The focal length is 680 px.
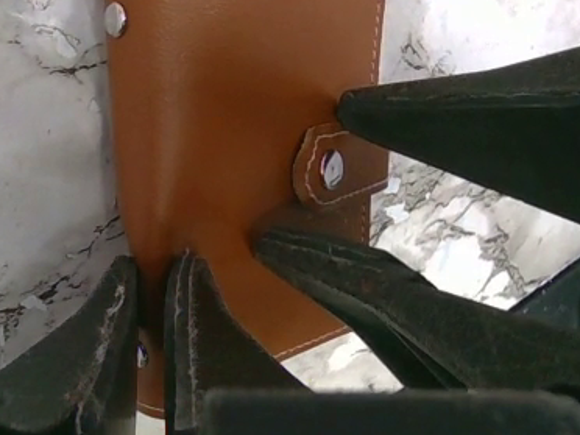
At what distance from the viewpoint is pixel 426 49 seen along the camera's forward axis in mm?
212

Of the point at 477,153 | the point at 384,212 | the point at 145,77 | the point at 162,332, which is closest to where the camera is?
the point at 162,332

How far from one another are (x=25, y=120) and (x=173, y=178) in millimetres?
33

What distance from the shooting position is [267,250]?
0.151 metres

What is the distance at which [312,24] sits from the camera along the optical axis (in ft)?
0.505

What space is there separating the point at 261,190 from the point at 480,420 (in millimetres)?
123

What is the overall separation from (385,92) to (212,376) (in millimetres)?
89

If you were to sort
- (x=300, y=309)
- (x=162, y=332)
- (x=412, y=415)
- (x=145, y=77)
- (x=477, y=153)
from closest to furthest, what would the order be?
(x=412, y=415), (x=162, y=332), (x=145, y=77), (x=477, y=153), (x=300, y=309)

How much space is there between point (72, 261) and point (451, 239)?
0.149 metres

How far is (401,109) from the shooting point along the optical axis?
0.149m

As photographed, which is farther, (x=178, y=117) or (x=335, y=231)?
(x=335, y=231)

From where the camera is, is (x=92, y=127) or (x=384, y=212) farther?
(x=384, y=212)

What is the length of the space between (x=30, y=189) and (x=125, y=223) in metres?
0.021

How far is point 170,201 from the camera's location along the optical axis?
0.139 meters

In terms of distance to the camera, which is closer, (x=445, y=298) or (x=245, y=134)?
(x=445, y=298)

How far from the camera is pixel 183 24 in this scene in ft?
0.426

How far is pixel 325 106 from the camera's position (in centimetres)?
16.4

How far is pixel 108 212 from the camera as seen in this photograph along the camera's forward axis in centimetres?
15.1

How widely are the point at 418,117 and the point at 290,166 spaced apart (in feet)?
0.102

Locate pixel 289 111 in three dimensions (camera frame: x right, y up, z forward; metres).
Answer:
(-0.001, 0.024, 0.156)

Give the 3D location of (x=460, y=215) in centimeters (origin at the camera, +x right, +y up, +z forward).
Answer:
(6.0, 0.1, 25.3)

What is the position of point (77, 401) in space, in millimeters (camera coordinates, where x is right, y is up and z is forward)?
(-23, -20, 71)

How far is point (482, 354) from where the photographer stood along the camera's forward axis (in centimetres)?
10.7
